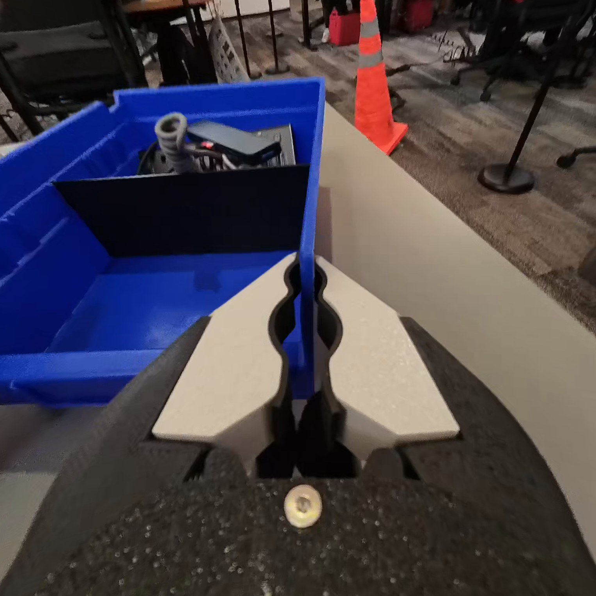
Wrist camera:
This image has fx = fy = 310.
**How far is point (330, 14) from where the picture was taken? Measure in meters. A rough figure will do. Reply in plain English.**
I'd say 3.4m.

**i need the depth for point (507, 38)
Measure in meters. A rough figure will do. Reply in plain English.**
2.4m from the camera.

**Which is closer to the camera if you compare point (181, 75) and point (421, 540)? Reply in plain English.**
Point (421, 540) is the nearer one.

**Can you measure point (487, 397) to point (507, 38)? Measure in meters. A rough figure will do. Reply in plain English.**
It's about 3.5m.

**How far into the scene is point (103, 99), counting from the camera? Measure in meters. A rough figure will do. Reply in plain English.**
Point (103, 99) sits about 1.5m away.

